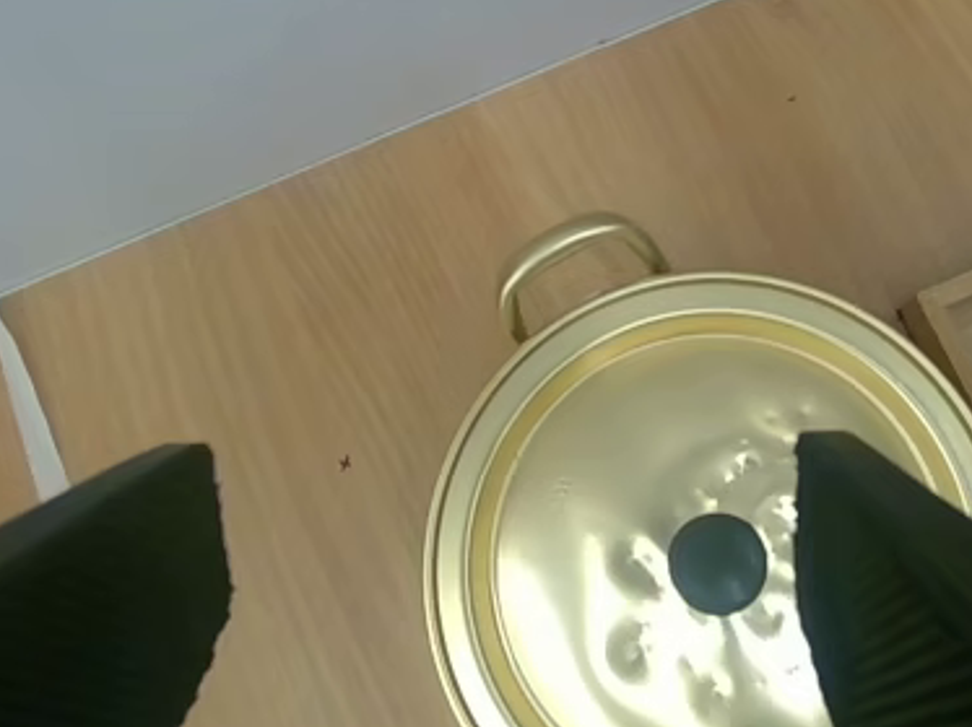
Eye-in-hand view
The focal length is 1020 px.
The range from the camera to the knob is 28 cm.
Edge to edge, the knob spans 3 cm.
